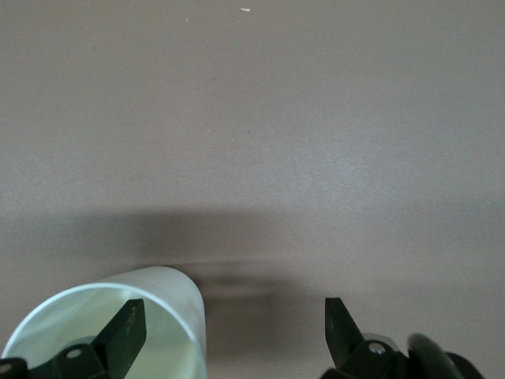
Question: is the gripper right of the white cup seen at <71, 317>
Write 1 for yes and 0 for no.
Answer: 1

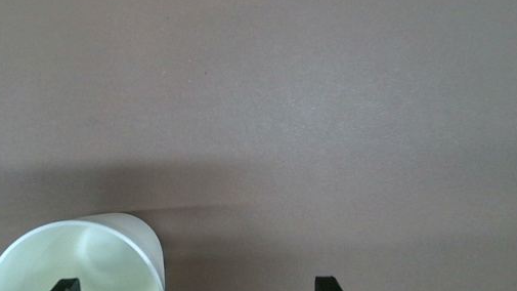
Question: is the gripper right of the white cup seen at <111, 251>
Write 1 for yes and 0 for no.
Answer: 1

